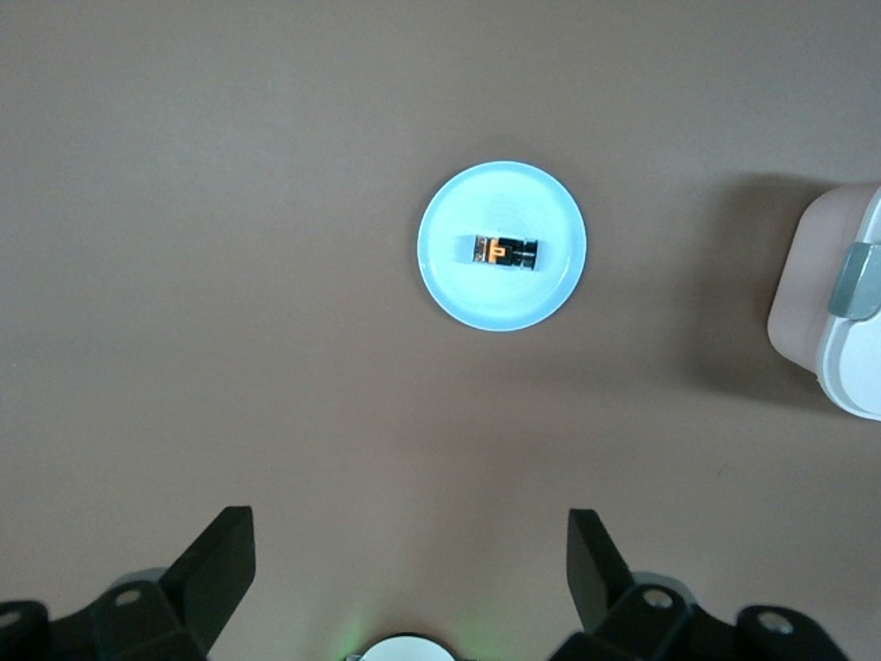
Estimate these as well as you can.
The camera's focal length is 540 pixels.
- Width across the blue plate, please.
1. 32cm
2. 19cm
- 2. 19cm
- What's the distance to the blue plate from the camera position?
1. 59cm
2. 218cm
3. 113cm
- 1. 59cm
